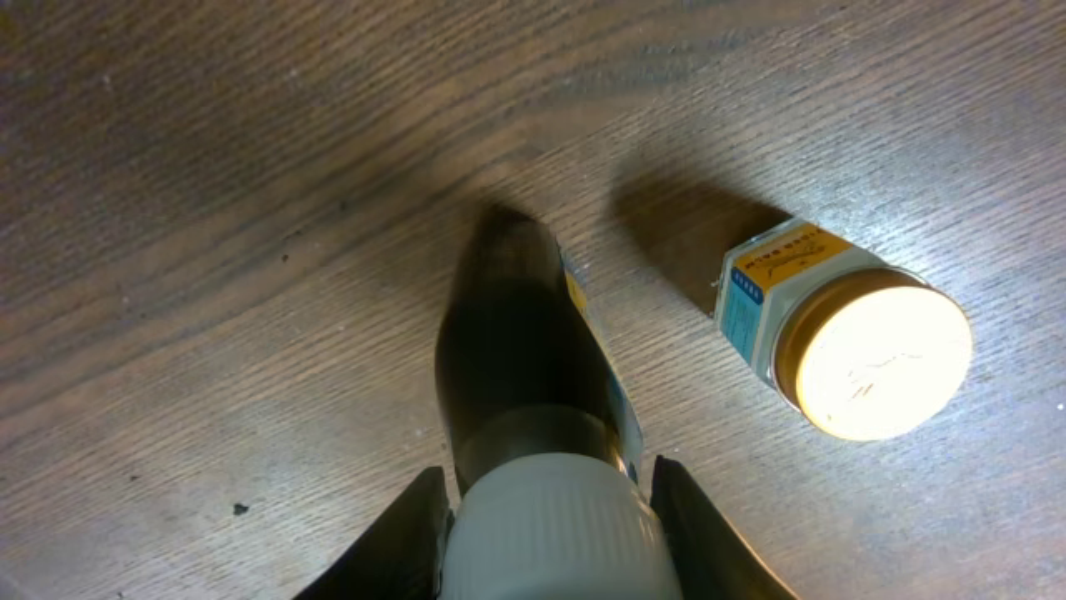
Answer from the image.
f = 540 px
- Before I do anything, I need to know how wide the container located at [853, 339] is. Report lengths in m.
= 0.04
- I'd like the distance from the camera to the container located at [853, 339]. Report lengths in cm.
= 11
